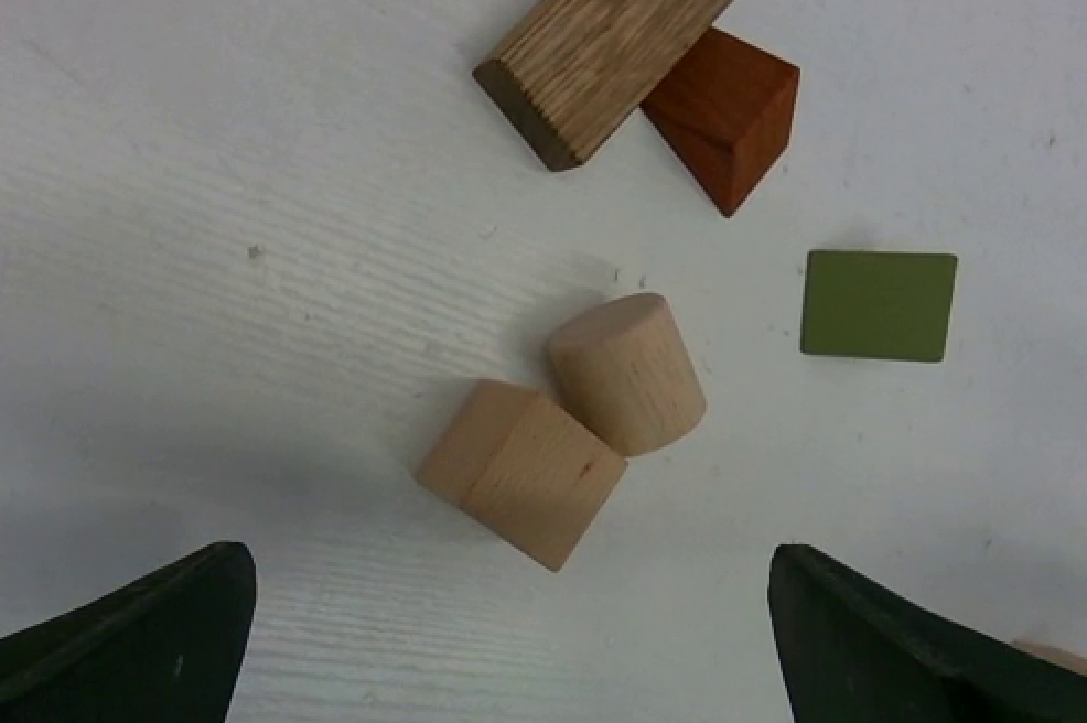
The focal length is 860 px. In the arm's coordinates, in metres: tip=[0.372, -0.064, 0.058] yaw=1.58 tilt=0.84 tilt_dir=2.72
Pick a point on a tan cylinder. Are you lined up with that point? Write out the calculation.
Tan cylinder: pixel (620, 358)
Going straight down, the gripper lands at: (406, 546)
Error right in the image ≈ 0.040 m
Error up in the image ≈ 0.044 m
Image right, in the arm's axes = (cos(yaw), sin(yaw)) = (cos(1.58), sin(1.58)) = (-0.009, 1.000)
Image up, in the arm's axes = (-sin(yaw), cos(yaw)) = (-1.000, -0.009)
Move = error right · image right + error up · image up = 0.040 · (-0.009, 1.000) + 0.044 · (-1.000, -0.009) = (-0.044, 0.040) m
Target = tip + move = (0.372, -0.064) + (-0.044, 0.040) = (0.328, -0.024) m
Distance to move = √((-0.044)² + 0.040²) = 0.059 m
Lined up (within 0.02 m)? 0.059 ≥ 0.02, so no
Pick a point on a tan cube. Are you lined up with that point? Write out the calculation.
Tan cube: pixel (514, 461)
Going straight down, the gripper lands at: (406, 546)
Error right in the image ≈ 0.014 m
Error up in the image ≈ 0.022 m
Image right, in the arm's axes = (cos(yaw), sin(yaw)) = (cos(1.58), sin(1.58)) = (-0.009, 1.000)
Image up, in the arm's axes = (-sin(yaw), cos(yaw)) = (-1.000, -0.009)
Move = error right · image right + error up · image up = 0.014 · (-0.009, 1.000) + 0.022 · (-1.000, -0.009) = (-0.022, 0.014) m
Target = tip + move = (0.372, -0.064) + (-0.022, 0.014) = (0.350, -0.050) m
Distance to move = √((-0.022)² + 0.014²) = 0.026 m
Lined up (within 0.02 m)? 0.026 ≥ 0.02, so no
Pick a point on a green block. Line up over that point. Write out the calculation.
Green block: pixel (876, 303)
Going straight down, the gripper lands at: (406, 546)
Error right in the image ≈ 0.128 m
Error up in the image ≈ 0.060 m
Image right, in the arm's axes = (cos(yaw), sin(yaw)) = (cos(1.58), sin(1.58)) = (-0.009, 1.000)
Image up, in the arm's axes = (-sin(yaw), cos(yaw)) = (-1.000, -0.009)
Move = error right · image right + error up · image up = 0.128 · (-0.009, 1.000) + 0.060 · (-1.000, -0.009) = (-0.061, 0.127) m
Target = tip + move = (0.372, -0.064) + (-0.061, 0.127) = (0.311, 0.063) m
Distance to move = √((-0.061)² + 0.127²) = 0.141 m
Lined up already (within 0.02 m)? 0.141 ≥ 0.02, so no
